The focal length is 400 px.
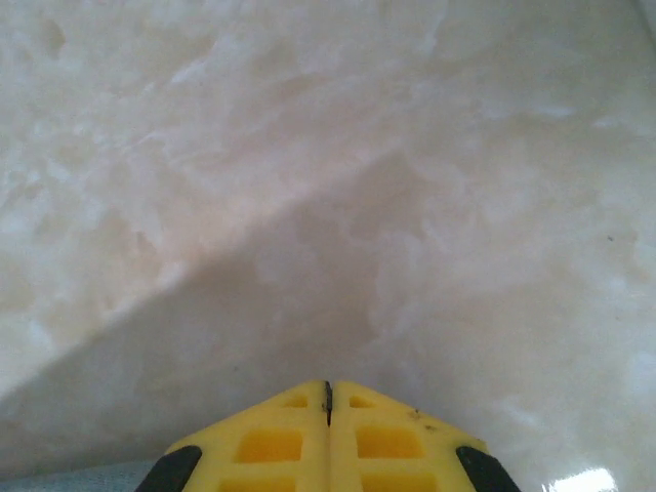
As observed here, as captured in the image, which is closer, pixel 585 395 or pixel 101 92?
pixel 585 395

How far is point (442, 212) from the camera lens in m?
0.164

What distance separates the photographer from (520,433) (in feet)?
0.529

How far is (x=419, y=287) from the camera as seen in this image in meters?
0.166

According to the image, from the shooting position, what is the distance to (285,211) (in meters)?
0.175

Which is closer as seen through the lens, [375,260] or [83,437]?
[375,260]

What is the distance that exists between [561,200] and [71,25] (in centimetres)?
23.4

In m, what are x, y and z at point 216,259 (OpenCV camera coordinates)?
(-0.050, 0.004, 0.182)

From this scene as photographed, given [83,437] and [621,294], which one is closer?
[621,294]

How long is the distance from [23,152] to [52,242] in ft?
0.156

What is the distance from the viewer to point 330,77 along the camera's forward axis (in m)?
0.170

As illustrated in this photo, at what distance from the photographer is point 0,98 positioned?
0.200m

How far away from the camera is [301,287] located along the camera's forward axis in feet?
0.576

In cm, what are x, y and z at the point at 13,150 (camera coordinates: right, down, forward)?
(-15.7, -5.0, 20.0)

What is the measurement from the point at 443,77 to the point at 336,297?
0.329 feet

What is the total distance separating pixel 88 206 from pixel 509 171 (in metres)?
0.191

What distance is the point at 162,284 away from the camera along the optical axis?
18.7 cm
